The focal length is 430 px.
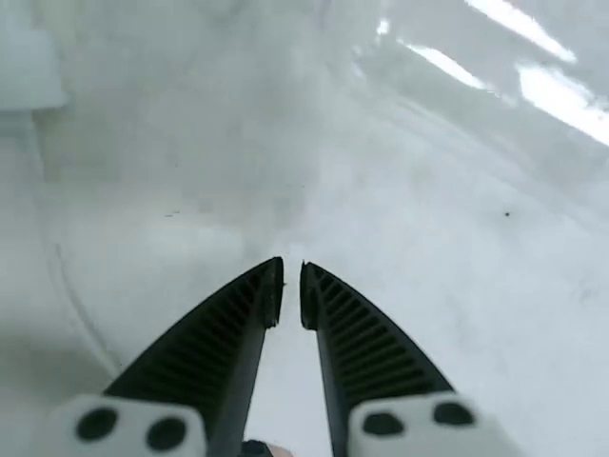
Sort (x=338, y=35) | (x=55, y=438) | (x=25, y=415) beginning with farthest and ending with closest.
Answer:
(x=25, y=415) > (x=338, y=35) > (x=55, y=438)

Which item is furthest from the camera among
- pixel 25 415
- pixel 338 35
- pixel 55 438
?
pixel 25 415

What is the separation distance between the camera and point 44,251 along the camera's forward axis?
0.142 m

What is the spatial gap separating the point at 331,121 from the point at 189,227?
55 millimetres

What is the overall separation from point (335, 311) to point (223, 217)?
0.048 metres

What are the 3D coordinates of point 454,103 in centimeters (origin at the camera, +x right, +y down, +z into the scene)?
(3.8, -3.4, 11.5)

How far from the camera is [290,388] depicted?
16.2 centimetres

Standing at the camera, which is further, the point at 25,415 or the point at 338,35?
the point at 25,415

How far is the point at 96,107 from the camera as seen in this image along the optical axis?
0.394ft

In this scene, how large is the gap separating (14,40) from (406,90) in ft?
0.345

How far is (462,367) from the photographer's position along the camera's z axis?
15.5 cm

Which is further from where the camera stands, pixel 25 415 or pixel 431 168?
pixel 25 415

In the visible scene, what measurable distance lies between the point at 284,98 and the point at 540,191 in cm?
7.9

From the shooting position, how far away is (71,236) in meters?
0.139

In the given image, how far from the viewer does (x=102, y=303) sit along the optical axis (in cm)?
15.0

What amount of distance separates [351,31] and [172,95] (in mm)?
51

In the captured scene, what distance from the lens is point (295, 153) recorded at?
12.3cm

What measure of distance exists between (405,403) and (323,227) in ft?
0.212

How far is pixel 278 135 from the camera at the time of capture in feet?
0.397

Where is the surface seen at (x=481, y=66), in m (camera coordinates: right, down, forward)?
(0.044, -0.042, 0.111)

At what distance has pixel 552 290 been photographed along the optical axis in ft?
0.458

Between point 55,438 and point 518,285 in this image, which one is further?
point 518,285

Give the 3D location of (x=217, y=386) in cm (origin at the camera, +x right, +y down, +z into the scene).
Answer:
(-1.9, 3.2, 8.7)
